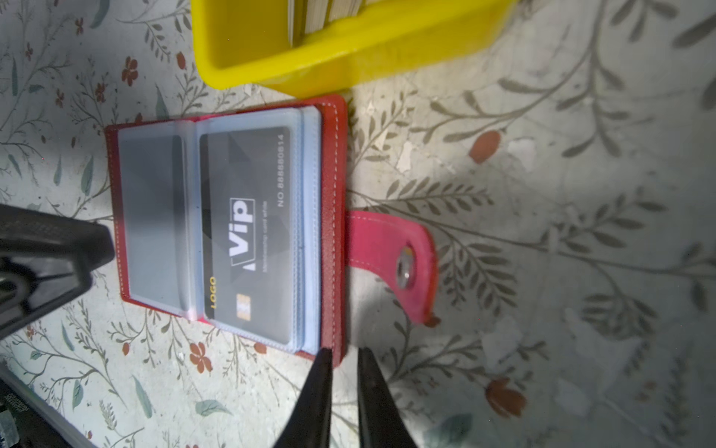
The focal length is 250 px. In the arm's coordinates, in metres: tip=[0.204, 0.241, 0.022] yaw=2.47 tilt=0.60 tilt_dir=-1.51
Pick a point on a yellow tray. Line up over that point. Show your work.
Yellow tray: pixel (359, 41)
Spot straight below the gripper: (355, 345)
Offset right in the picture ≈ 0.018 m
Offset up in the picture ≈ 0.090 m
Picture right, in the arm's axes = (cos(yaw), sin(yaw)) = (cos(2.47), sin(2.47)) = (-0.783, 0.622)
Picture up, in the arm's axes = (-sin(yaw), cos(yaw)) = (-0.622, -0.783)
Move = offset right × picture right + offset up × picture up = 0.018 × (-0.783, 0.622) + 0.090 × (-0.622, -0.783) = (-0.070, -0.059) m
Target = tip + move = (0.204, 0.241) + (-0.070, -0.059) = (0.134, 0.182) m
Length of the move = √((-0.070)² + (-0.059)²) = 0.092 m
Lined up before moving (within 0.02 m)? 0.092 ≥ 0.02, so no
